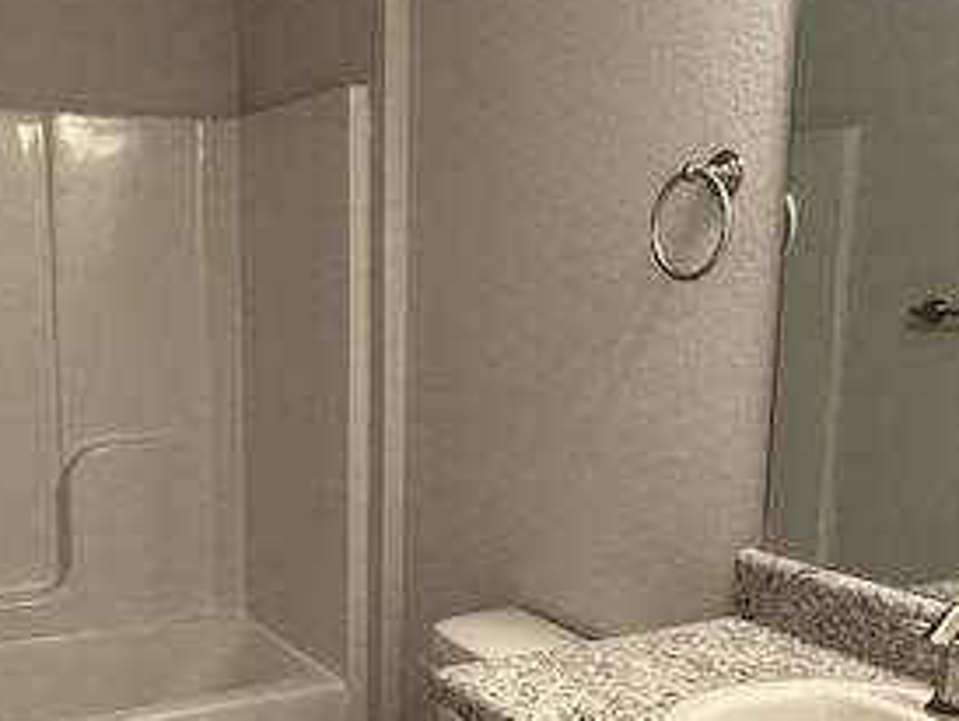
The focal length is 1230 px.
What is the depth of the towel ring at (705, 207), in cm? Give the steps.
Edge pixels: (720, 149), (687, 286)
Physical size ≈ 20.8 cm
Size in the image = √((720 - 687)² + (286 - 149)²) = 141 px
Depth = focal length · physical size / size in the image = 1230 · 20.8 / 141 = 181.4 cm
